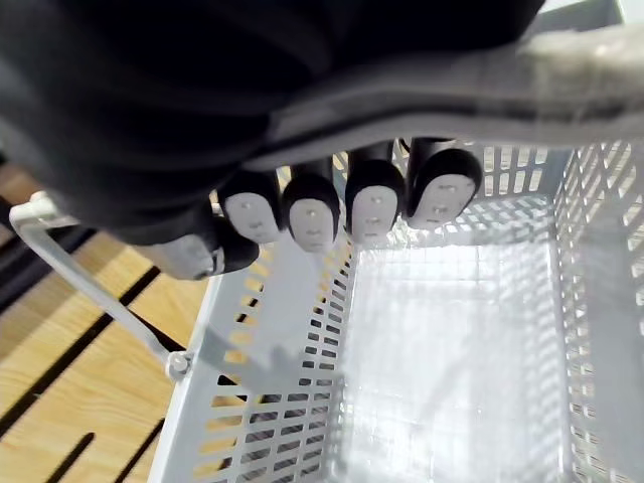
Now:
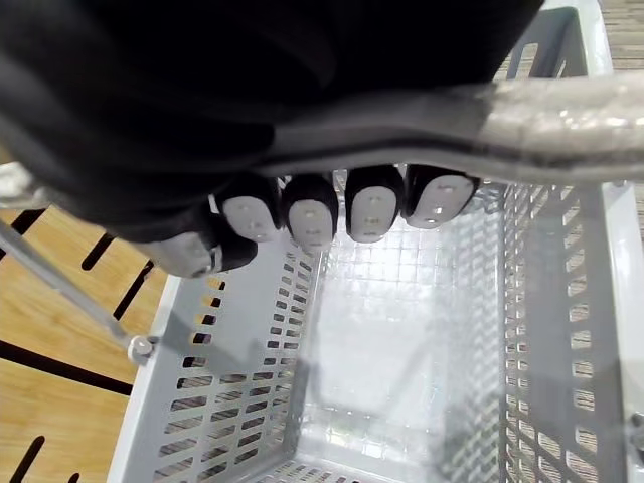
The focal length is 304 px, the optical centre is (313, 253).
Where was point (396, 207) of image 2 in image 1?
on the gripper
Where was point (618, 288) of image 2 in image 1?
out of view
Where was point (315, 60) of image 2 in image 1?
on the gripper
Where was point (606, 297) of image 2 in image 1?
out of view
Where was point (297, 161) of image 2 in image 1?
on the gripper
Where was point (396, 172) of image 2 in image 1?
on the gripper
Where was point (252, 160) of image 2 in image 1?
on the gripper
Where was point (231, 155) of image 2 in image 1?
on the gripper
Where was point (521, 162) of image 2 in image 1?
on the gripper
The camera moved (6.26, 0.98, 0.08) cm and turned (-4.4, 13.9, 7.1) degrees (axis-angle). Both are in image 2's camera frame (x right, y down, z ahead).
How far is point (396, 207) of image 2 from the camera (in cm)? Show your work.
Same point in image 1: it moves with the camera, so can't triangulate
Estimated depth ≈ 8.9 cm
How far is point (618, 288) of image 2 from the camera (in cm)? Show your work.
Same point in image 1: out of view, so can't triangulate
Estimated depth ≈ 12.0 cm
